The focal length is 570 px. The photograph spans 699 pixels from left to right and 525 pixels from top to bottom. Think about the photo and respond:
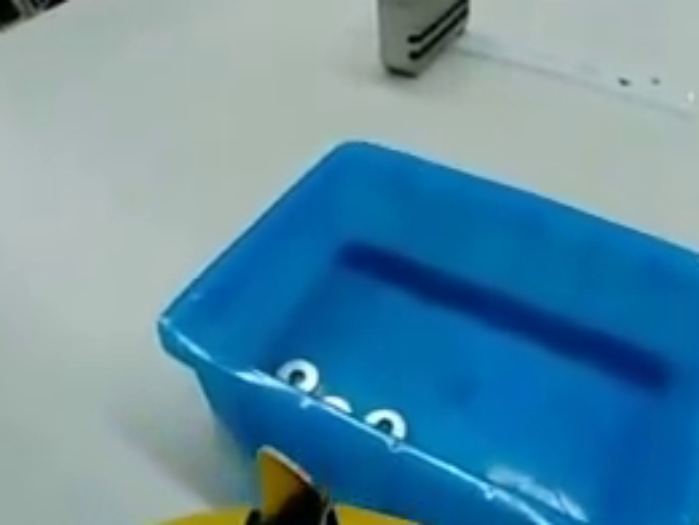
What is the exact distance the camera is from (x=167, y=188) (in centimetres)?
30.6

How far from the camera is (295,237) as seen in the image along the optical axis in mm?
217

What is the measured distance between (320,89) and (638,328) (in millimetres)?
268

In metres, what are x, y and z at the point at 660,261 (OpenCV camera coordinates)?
(0.115, 0.001, 0.186)

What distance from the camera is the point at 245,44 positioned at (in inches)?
17.84

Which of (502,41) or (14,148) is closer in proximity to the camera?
(14,148)

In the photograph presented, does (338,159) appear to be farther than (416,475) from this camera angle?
Yes

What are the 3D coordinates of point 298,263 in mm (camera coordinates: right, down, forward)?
(-20, 1, 225)

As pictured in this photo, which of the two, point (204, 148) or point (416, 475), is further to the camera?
point (204, 148)

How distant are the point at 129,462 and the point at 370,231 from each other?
138mm

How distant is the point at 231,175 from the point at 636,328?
0.224m

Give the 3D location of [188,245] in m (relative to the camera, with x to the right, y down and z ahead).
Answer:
(-0.079, -0.008, 0.272)

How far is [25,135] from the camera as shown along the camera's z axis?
366mm

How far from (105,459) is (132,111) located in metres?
0.272

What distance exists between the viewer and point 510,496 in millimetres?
127

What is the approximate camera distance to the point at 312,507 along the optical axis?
9.7 centimetres

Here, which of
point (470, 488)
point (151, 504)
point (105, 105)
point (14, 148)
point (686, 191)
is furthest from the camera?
point (105, 105)

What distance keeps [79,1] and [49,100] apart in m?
0.320

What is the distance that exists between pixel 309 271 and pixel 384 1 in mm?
225

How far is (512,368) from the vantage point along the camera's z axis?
0.212 m

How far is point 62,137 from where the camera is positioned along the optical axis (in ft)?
1.174

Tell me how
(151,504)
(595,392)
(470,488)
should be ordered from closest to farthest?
1. (470,488)
2. (151,504)
3. (595,392)

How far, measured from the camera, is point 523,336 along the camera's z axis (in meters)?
0.222
